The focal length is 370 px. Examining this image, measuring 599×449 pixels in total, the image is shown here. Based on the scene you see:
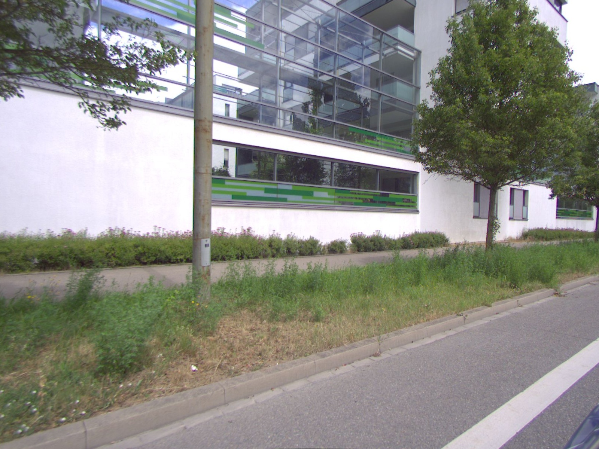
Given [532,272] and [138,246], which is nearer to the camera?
[532,272]

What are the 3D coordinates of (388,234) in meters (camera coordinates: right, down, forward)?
(4.40, 0.46, 18.21)

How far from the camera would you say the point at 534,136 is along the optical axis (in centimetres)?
983

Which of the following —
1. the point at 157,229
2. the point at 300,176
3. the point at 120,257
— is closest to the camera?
the point at 120,257

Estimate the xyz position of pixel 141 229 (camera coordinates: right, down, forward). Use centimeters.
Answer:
(-467, 15, 1117)

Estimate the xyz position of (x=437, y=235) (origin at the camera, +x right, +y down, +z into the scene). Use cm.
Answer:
(691, 53, 1843)

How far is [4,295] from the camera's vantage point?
20.5 feet

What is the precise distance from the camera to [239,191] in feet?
43.4

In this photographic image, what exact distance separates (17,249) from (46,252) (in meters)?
0.55

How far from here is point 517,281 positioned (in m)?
8.74

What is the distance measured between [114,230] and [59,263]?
1.52 meters

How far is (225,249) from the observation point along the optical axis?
36.9 feet

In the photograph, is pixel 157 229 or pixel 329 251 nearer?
pixel 157 229

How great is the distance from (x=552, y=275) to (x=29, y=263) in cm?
1175

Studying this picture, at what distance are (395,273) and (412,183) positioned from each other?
519 inches

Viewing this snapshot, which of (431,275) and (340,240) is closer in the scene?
(431,275)

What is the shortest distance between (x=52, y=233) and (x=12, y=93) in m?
5.73

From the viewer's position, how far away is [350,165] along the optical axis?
18.6 metres

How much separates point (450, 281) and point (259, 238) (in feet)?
20.6

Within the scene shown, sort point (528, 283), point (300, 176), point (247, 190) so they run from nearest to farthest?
1. point (528, 283)
2. point (247, 190)
3. point (300, 176)

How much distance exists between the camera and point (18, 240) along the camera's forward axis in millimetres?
8672

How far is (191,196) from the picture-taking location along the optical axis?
39.7 ft

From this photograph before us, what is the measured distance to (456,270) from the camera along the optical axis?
8.16 m
